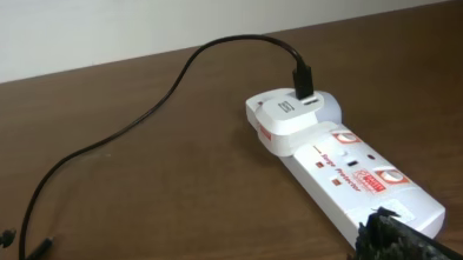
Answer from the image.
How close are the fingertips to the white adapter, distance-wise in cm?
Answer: I estimate 23.3 cm.
